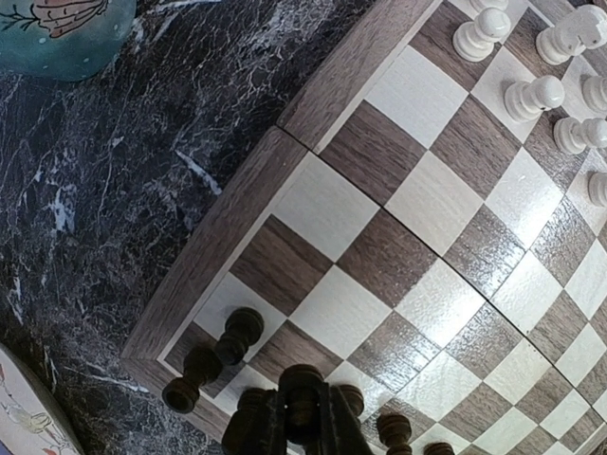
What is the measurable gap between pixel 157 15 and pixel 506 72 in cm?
17.6

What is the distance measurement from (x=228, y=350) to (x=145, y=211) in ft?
0.309

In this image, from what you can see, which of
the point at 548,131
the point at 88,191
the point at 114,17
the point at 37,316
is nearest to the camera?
the point at 548,131

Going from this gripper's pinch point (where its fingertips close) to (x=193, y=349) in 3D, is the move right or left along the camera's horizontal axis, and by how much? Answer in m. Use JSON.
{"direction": "left", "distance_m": 0.049}

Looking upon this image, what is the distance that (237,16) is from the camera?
0.452 feet

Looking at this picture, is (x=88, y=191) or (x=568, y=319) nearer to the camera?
(x=568, y=319)

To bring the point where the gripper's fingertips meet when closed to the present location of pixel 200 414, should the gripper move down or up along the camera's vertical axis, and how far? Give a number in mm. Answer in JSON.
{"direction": "down", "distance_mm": 41}

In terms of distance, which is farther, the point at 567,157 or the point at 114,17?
the point at 114,17

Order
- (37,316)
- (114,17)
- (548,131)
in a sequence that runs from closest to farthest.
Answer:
(548,131) < (114,17) < (37,316)

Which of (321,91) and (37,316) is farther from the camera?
(37,316)

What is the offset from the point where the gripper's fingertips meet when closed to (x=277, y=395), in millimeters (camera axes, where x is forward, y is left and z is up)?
(-12, 7, 9)

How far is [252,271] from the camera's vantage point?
0.128 metres

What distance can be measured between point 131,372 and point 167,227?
79 mm

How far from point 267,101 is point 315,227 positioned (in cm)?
6.5

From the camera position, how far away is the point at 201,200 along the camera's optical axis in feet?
0.509

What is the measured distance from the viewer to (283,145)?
119 mm

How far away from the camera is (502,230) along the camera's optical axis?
0.370ft

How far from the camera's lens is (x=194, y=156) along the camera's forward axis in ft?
0.499

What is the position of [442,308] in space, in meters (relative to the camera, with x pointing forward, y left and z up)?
(0.121, -0.060, -0.032)

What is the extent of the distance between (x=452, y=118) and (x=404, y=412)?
129 mm

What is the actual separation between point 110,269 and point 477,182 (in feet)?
0.634

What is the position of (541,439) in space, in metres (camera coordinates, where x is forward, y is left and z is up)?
(0.123, -0.143, -0.122)

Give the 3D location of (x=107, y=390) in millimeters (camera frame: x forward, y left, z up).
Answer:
(189, 136, -117)

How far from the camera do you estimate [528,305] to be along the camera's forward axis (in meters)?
0.115

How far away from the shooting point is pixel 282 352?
0.132 m

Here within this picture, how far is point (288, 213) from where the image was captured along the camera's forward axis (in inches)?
4.84

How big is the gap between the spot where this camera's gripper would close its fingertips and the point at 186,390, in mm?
46
